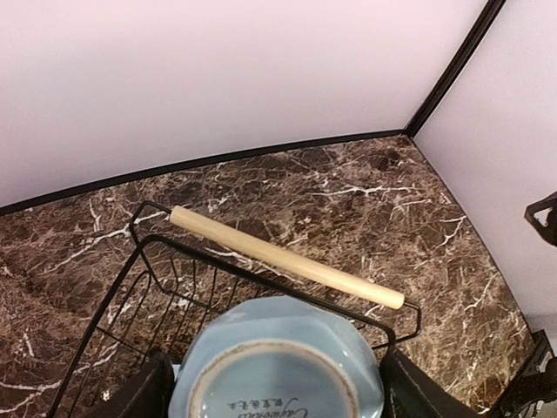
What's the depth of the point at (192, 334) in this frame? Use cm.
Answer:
39.4
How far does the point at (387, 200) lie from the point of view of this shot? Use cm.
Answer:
63.0
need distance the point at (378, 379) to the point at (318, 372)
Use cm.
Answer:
2.3
